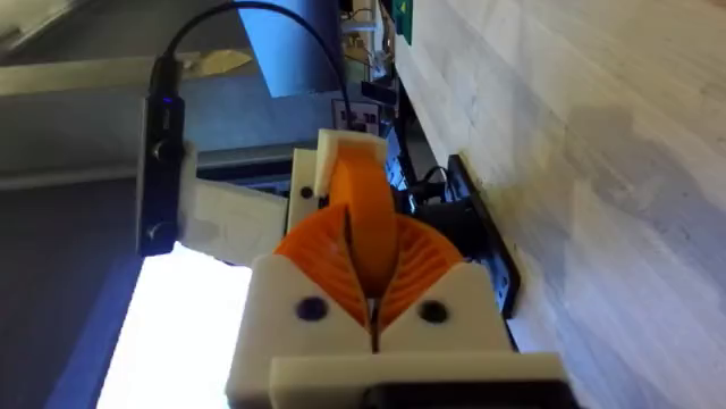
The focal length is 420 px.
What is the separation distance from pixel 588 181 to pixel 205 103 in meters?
3.644

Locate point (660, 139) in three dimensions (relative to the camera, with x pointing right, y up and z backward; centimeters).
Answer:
(13.5, 2.7, -19.1)

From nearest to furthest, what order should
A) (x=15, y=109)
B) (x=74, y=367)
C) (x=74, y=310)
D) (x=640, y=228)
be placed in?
(x=640, y=228) → (x=74, y=367) → (x=74, y=310) → (x=15, y=109)

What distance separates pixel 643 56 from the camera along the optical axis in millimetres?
196

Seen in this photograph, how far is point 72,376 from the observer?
8.513 feet

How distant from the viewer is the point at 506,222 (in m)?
0.383

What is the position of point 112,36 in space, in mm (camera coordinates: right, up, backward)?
(-2784, 1762, -4520)

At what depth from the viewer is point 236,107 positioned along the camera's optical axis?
3.526 metres

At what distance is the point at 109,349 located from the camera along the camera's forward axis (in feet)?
8.963

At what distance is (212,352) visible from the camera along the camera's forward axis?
2.670 metres

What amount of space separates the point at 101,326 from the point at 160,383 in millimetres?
741

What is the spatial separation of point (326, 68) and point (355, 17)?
1.073ft

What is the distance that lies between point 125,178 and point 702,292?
178.01 inches

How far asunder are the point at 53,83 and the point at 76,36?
153.7 cm

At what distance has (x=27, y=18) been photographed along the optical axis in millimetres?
4396

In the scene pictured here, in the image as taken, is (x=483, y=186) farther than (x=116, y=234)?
No

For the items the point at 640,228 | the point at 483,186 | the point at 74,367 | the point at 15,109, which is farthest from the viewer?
the point at 15,109

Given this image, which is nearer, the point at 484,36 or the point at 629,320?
the point at 629,320

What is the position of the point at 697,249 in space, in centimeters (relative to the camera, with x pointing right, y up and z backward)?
(14.1, -2.2, -17.8)

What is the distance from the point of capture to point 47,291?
3.032 metres

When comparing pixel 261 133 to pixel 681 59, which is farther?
pixel 261 133

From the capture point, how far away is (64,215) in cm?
359.5

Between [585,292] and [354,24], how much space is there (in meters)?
1.742
